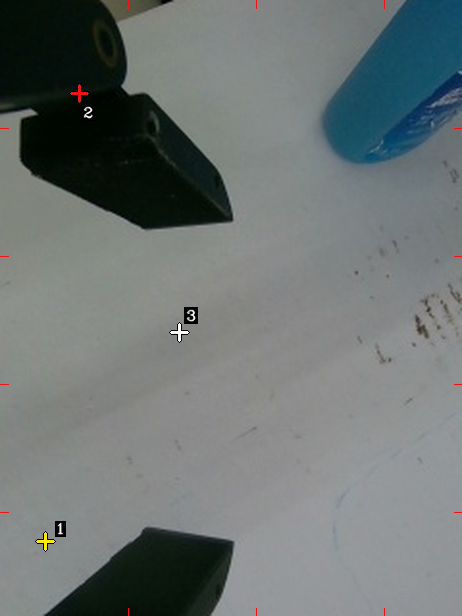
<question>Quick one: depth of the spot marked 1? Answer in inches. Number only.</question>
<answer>8.3</answer>
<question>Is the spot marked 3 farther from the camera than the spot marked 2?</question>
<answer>Yes</answer>
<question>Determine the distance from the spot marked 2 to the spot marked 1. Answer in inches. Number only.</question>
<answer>8.9</answer>
